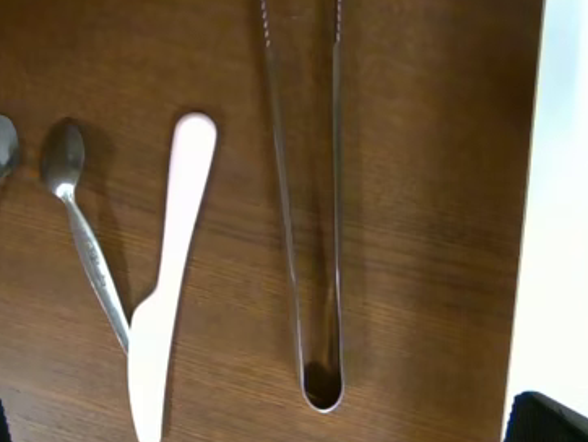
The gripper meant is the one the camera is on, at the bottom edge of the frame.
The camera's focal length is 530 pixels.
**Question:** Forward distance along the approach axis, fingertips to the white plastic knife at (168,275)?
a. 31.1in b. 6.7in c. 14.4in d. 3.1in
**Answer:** b

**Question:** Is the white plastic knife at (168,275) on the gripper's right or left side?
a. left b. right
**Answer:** a

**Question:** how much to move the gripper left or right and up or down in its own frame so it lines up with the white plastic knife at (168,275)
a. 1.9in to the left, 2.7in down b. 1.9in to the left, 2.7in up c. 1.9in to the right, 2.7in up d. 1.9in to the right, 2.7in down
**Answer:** a

